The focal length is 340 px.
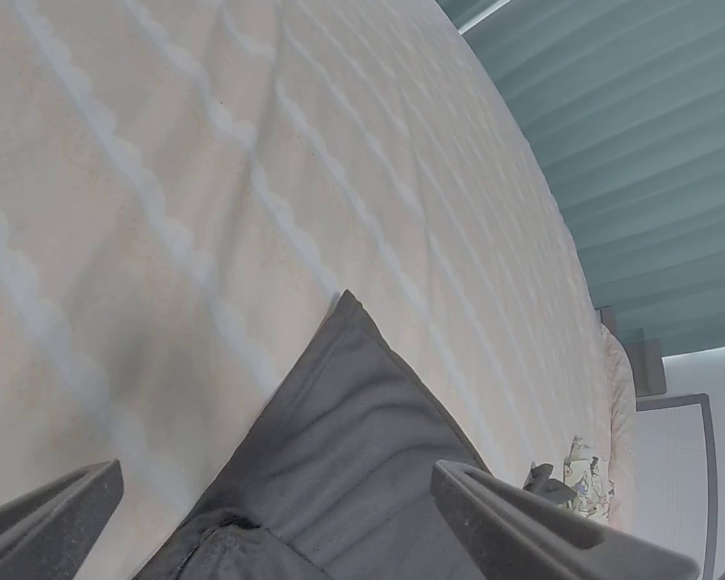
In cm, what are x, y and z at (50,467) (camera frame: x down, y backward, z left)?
(7.2, -8.7, 12.0)

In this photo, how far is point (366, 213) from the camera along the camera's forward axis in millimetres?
281

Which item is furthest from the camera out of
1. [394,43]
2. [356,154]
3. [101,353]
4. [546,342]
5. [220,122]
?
[546,342]

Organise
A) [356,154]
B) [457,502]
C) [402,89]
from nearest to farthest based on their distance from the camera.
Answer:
1. [457,502]
2. [356,154]
3. [402,89]

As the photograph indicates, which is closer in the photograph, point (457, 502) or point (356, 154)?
point (457, 502)

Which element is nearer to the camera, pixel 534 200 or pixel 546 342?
pixel 546 342

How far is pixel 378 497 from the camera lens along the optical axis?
0.682 feet

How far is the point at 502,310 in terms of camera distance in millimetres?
456

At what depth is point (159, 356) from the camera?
5.29 inches

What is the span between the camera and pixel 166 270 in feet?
0.480

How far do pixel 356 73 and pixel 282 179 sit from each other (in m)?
0.213

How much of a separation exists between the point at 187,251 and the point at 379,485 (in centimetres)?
19.0

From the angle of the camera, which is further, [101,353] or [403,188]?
[403,188]

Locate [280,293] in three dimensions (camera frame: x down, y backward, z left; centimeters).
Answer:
(0.2, -19.7, 4.8)

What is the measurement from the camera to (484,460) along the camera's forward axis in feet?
1.124

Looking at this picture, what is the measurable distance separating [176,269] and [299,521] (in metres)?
0.152

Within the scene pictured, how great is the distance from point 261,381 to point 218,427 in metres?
0.035

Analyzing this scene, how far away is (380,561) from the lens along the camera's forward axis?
19.8 cm

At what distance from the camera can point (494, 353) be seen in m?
0.407

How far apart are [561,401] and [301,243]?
643mm

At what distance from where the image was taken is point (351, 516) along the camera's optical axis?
0.188 m

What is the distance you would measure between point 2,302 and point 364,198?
0.844 feet

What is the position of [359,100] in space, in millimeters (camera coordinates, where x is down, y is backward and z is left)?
(-194, -329, -4)
